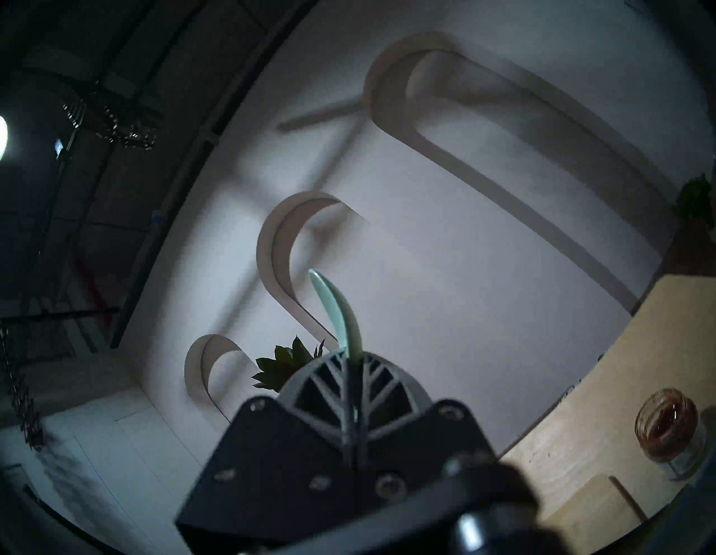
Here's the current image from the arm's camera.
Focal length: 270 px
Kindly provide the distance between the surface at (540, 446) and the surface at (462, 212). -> Roughly 1.31 m
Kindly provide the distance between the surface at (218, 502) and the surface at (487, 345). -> Roughly 1.80 m
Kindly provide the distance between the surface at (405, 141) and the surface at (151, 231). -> Roughly 2.25 m
